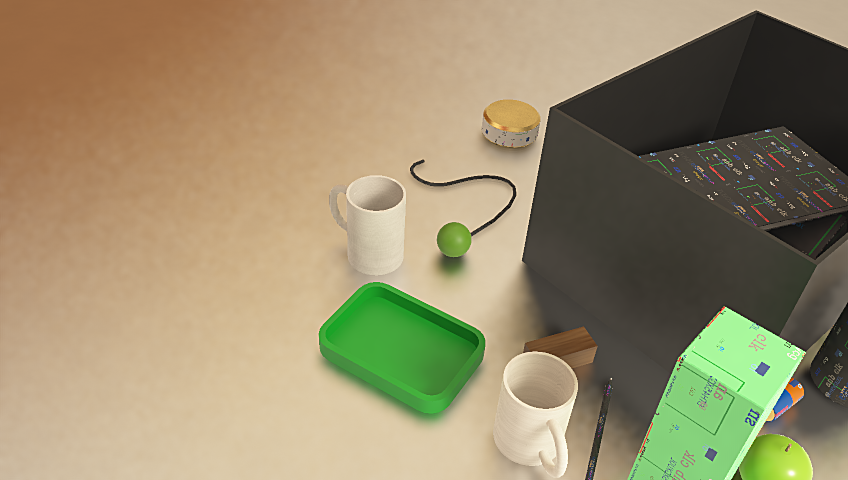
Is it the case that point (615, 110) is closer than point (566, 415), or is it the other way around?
point (566, 415)

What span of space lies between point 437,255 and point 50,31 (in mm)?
848

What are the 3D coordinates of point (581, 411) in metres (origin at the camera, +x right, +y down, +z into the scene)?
(0.161, 0.175, 0.782)

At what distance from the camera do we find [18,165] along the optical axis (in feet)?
3.407

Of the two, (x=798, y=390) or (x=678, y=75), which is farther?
(x=678, y=75)

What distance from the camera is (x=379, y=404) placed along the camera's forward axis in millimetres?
776

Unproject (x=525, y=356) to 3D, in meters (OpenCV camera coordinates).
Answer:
(0.096, 0.110, 0.722)

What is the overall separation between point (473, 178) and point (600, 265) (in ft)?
0.912

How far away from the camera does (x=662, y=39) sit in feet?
4.622

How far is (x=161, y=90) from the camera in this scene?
47.10 inches

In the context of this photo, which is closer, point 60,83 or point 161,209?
point 161,209

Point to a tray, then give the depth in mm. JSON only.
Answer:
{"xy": [403, 346], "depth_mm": 830}

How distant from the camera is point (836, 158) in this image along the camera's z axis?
997mm

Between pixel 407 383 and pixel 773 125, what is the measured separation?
0.633 metres

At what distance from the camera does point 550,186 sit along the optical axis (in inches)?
33.41

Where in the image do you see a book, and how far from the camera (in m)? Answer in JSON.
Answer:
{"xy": [760, 177], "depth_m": 0.878}

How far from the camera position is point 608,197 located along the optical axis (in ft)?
2.583

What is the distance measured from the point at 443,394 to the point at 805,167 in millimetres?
503

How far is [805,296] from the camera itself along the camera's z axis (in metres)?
0.676
